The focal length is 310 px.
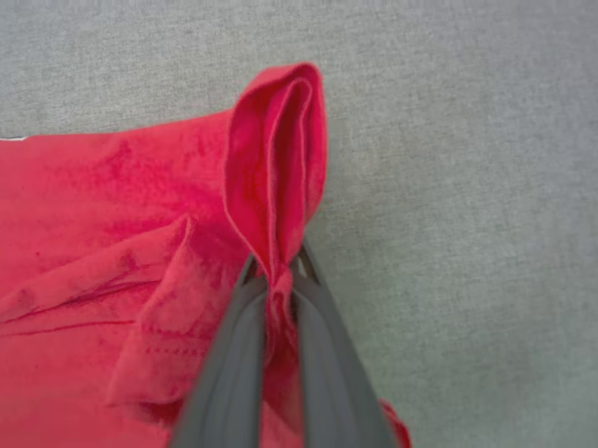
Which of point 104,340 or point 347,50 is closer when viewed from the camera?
point 104,340

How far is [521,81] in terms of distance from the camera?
14.4 cm

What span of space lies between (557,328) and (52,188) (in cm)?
22.4

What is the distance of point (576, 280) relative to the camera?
0.14 m

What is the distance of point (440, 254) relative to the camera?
0.13m

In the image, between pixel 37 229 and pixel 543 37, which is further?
pixel 543 37

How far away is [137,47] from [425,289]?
172 millimetres

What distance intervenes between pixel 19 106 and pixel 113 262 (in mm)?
96

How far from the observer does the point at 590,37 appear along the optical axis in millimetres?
149

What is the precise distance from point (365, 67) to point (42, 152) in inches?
5.93

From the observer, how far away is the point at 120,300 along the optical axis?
0.12 meters

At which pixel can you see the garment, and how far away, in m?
(68,249), 0.120 m

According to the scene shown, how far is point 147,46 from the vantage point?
138 mm

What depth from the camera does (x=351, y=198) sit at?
13.4 centimetres

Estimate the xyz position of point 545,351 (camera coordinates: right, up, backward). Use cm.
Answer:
(10.4, -5.4, -13.2)

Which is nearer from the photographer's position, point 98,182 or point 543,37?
point 98,182

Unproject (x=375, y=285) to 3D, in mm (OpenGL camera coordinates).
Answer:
(32, -26, -132)

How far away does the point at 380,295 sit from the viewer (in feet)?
0.43
